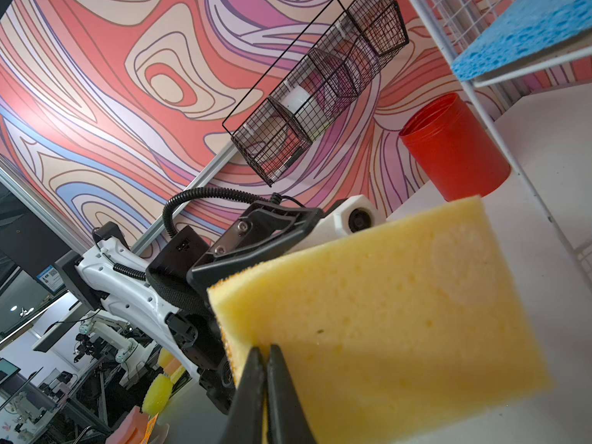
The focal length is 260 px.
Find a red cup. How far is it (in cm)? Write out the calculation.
Position in the image: (465, 165)
Opposite edges: (422, 107), (487, 194)
Apparent size = sqrt((487 - 422)^2 + (194 - 107)^2) = 109 px
Physical size ≈ 18.3 cm
Distance = focal length * physical size / apparent size = 260 * 18.3 / 109 = 43.7 cm
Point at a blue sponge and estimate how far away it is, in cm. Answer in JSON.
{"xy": [557, 8], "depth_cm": 11.0}
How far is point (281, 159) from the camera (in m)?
0.64
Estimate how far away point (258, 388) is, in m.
0.07
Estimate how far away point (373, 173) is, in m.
0.66
